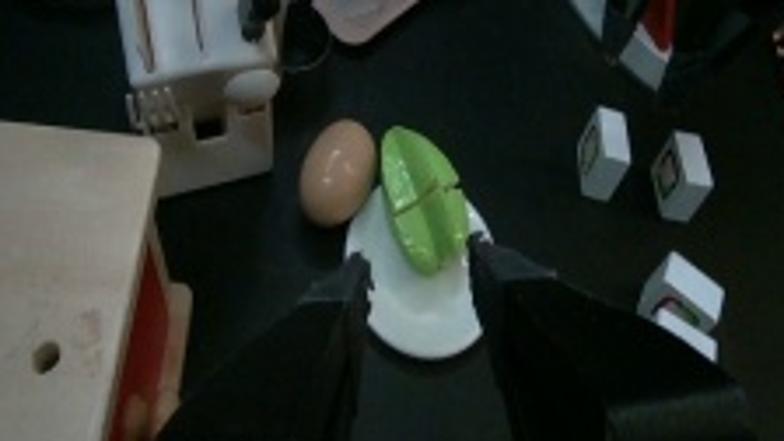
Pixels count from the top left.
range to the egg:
33.3 cm.
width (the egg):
4.1 cm.
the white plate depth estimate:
33.3 cm.
